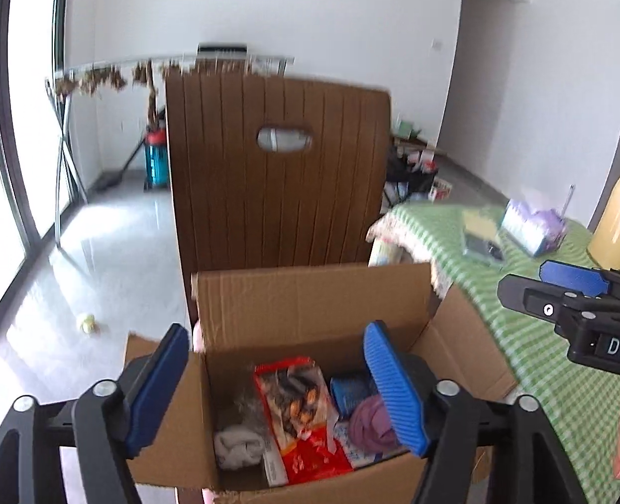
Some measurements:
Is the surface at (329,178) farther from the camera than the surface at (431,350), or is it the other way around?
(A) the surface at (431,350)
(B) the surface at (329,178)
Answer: B
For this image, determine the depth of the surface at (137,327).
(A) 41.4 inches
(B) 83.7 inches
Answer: A
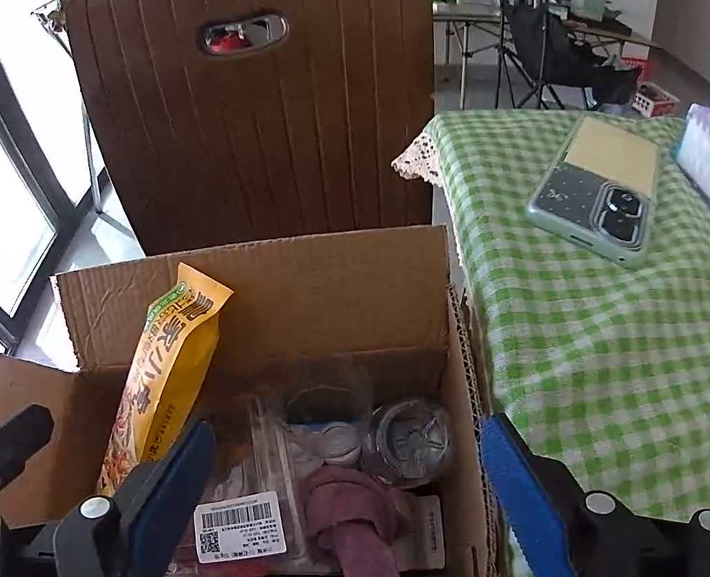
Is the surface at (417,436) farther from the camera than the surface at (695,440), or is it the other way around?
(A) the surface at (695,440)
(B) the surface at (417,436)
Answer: B
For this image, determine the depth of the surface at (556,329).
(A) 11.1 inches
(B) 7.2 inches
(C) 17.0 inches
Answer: B
